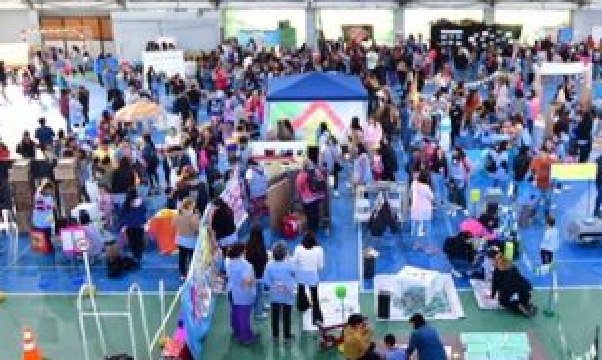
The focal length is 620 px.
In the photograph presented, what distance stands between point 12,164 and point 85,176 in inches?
53.4

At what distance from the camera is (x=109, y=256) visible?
439 inches

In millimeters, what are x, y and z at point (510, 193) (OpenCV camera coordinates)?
(4685, 291, 13338)

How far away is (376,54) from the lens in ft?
83.4

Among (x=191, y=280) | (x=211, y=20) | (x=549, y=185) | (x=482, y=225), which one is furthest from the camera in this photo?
(x=211, y=20)

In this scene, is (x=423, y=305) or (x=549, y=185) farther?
(x=549, y=185)

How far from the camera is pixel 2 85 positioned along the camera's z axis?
85.4ft

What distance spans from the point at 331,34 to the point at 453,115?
17.9 m

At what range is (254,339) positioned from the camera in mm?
8972

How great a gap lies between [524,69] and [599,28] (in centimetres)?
925

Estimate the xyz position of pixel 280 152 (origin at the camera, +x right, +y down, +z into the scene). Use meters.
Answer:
(-0.39, -0.65, 13.96)

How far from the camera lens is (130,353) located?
350 inches

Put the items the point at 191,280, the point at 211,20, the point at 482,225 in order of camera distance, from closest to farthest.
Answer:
the point at 191,280 → the point at 482,225 → the point at 211,20

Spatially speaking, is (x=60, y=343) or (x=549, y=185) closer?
(x=60, y=343)

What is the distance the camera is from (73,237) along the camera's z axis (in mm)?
10661

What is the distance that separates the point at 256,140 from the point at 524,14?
898 inches

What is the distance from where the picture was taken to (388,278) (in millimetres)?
10282

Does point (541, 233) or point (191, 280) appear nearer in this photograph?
point (191, 280)

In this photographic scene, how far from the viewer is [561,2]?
97.1 feet

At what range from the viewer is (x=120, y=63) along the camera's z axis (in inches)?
1055

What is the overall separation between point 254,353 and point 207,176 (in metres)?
5.07

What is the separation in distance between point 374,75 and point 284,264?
15.6 metres

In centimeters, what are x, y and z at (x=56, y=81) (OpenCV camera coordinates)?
(-1030, -432, 2761)
